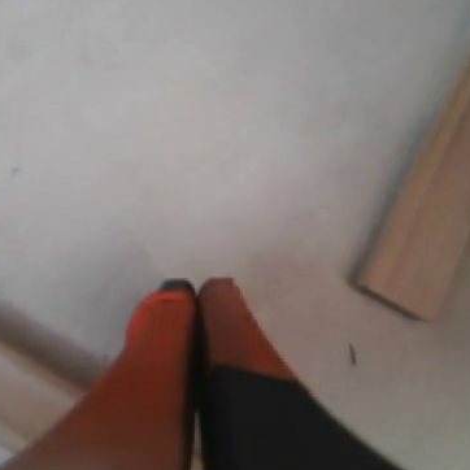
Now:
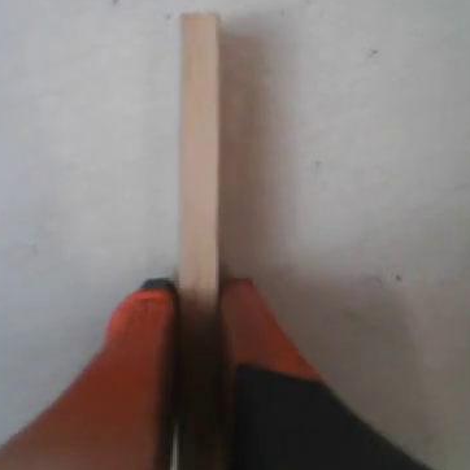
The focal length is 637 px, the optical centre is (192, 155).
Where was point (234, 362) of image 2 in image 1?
on the gripper
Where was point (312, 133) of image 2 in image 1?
out of view
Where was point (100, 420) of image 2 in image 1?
on the gripper
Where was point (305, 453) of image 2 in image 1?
on the gripper
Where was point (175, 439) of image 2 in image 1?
on the gripper
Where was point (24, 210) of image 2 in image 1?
out of view
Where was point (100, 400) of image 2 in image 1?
on the gripper
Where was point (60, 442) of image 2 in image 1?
on the gripper
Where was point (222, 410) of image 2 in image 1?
on the gripper
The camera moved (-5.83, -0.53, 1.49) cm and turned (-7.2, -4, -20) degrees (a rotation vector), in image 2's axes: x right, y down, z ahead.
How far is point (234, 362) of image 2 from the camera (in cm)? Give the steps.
Same point in image 1: it moves with the camera, so can't triangulate
Depth by eye ~ 8.6 cm
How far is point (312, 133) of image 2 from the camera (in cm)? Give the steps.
Same point in image 1: out of view, so can't triangulate
Depth by eye ~ 12.8 cm
